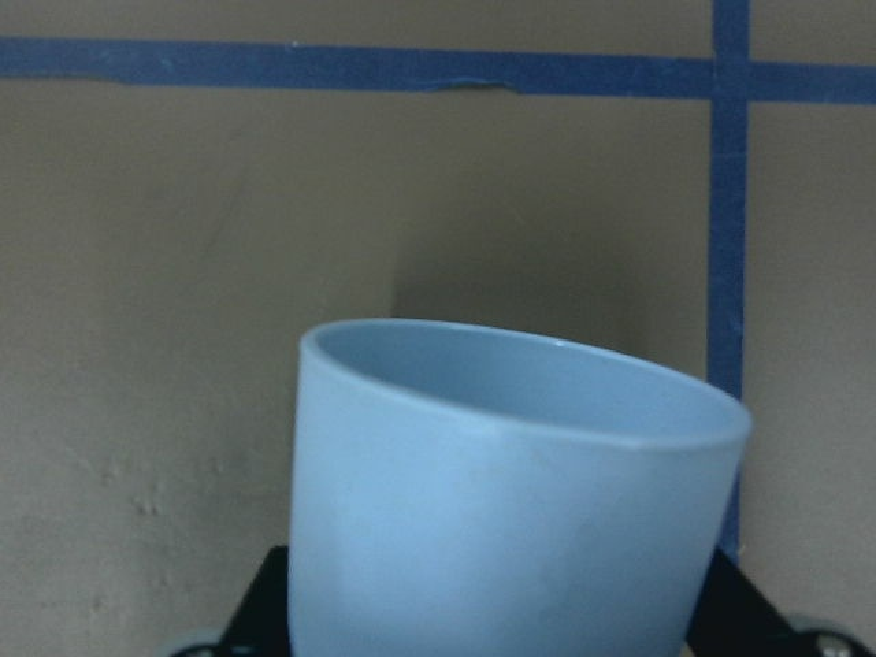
up or down, end-effector frame, gripper line to the cup, how far
No need to be exact. Say it as you would aloud.
Four centimetres up
Guess how far the cup is from the lens. No need to be exact. Say it as you would aloud.
Nine centimetres
